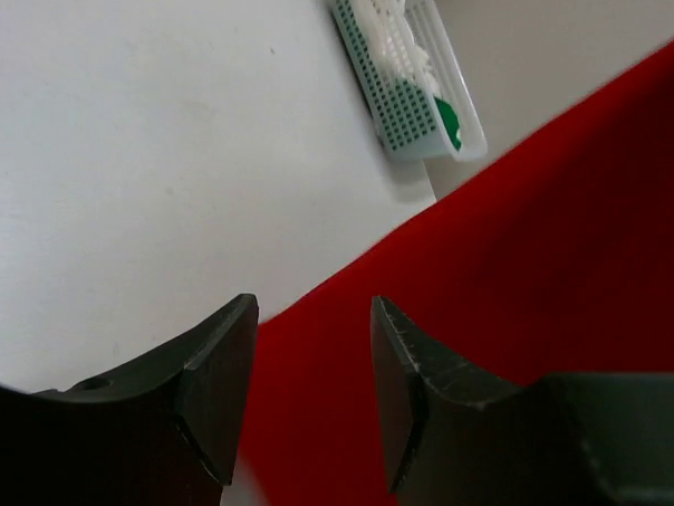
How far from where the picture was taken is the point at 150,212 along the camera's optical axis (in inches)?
11.74

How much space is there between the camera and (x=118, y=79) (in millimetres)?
307

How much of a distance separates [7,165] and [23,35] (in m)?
0.09

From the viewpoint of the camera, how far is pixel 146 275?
0.927 feet

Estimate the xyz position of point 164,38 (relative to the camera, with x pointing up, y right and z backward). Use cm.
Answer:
(17.6, -14.1, -35.4)

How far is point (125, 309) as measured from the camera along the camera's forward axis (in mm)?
264

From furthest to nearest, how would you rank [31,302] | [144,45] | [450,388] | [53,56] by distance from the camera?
1. [144,45]
2. [53,56]
3. [31,302]
4. [450,388]

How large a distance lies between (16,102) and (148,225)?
101mm

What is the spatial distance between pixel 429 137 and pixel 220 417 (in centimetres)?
55.8

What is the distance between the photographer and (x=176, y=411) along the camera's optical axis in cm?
7.5

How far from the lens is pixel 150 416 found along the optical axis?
64mm

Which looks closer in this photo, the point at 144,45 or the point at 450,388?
the point at 450,388

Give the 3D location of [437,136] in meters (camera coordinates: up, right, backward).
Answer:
(0.156, 0.136, -0.592)

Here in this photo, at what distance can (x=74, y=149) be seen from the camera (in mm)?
265

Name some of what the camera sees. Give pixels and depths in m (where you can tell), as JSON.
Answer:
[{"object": "green t-shirt", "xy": [448, 122], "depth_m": 0.615}, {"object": "white mesh basket", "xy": [403, 107]}]

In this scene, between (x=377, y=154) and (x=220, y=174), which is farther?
(x=377, y=154)

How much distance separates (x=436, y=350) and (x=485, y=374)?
16mm

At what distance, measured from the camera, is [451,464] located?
61 mm
